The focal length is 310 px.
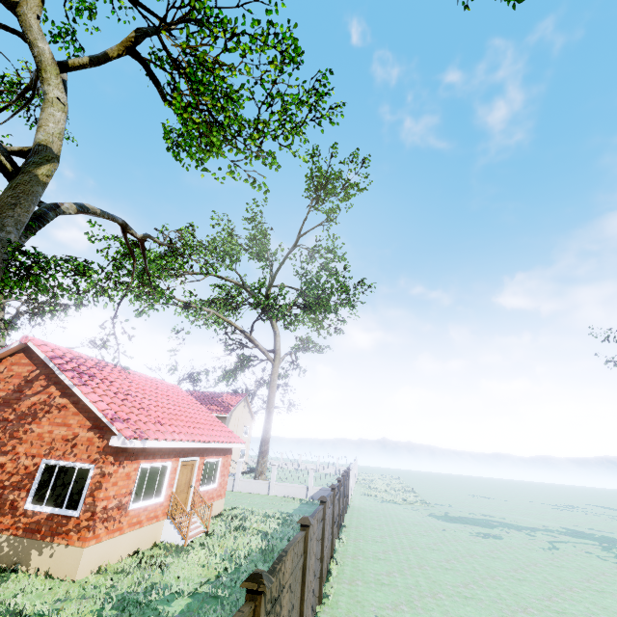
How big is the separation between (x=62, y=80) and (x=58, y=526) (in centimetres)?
1367

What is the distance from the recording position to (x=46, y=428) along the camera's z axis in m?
10.6

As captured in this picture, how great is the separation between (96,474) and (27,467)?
8.71ft

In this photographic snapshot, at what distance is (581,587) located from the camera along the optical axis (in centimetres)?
1125

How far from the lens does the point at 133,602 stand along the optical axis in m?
7.88

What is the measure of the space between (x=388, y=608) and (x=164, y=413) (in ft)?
35.8

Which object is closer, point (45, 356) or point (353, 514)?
point (45, 356)

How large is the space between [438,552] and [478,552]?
7.15 feet

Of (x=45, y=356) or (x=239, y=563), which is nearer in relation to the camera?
(x=239, y=563)

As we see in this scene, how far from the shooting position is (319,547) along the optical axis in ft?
28.5

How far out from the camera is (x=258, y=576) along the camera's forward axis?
3619 millimetres

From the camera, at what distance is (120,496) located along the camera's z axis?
33.5 ft

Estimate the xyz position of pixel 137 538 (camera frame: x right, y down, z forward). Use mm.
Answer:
(-6102, 8198, 11000)

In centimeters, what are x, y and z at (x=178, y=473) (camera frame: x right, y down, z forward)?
(-567, 724, 1350)

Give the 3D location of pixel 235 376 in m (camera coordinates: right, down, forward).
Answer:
(-8.83, 8.24, 37.41)

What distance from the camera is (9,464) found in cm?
1034

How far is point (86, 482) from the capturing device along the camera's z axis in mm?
9680

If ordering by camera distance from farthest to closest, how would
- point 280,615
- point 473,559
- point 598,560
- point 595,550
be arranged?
point 595,550 → point 598,560 → point 473,559 → point 280,615

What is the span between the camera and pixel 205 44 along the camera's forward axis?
36.1 ft

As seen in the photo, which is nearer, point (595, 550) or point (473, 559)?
point (473, 559)

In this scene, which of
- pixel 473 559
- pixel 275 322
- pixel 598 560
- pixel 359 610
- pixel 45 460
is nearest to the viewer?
pixel 359 610

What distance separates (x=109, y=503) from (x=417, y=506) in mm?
24880

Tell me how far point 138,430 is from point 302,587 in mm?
7334
